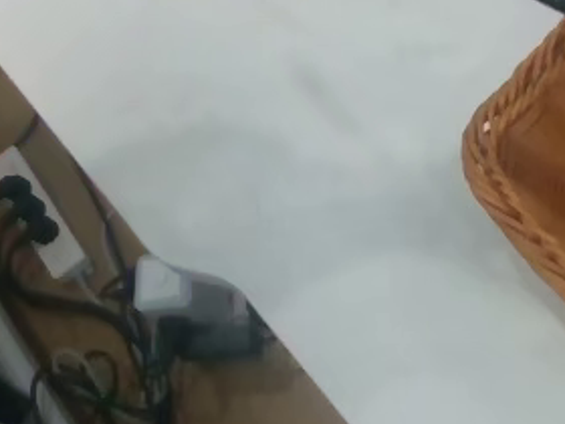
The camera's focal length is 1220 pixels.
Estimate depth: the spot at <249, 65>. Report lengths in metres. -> about 0.703 metres
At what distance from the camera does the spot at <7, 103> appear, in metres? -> about 1.927 metres
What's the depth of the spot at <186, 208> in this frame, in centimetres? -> about 68.2 centimetres
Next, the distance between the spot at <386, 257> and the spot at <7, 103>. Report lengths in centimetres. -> about 139.7 centimetres
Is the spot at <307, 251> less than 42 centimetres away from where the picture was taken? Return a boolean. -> false
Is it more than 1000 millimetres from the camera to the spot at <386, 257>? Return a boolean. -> false
